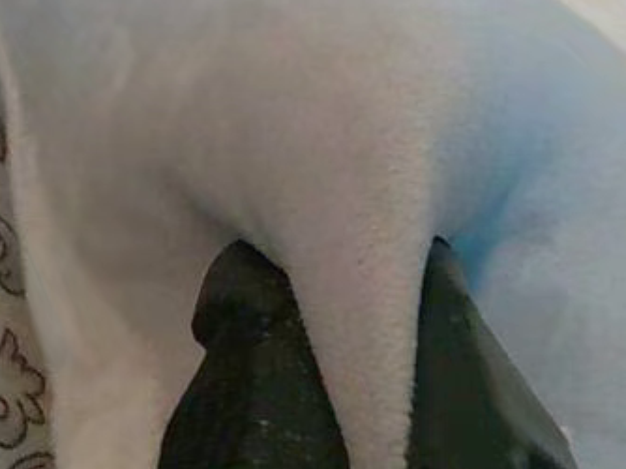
**Question:** Along the viewing direction, how far away is the spot at <10, 241>? Round it. Tell me briefly.
**Answer:** I'd estimate 0.19 m.

**Question:** Is the grey pillow @ <364, 196> farther from the camera than the spot at <85, 338>? (Y/N)
**Answer:** N.

**Question:** Which lies at the greater depth: the spot at <263, 211> or the spot at <117, 293>? Tell me briefly.
**Answer:** The spot at <117, 293> is the farther one.

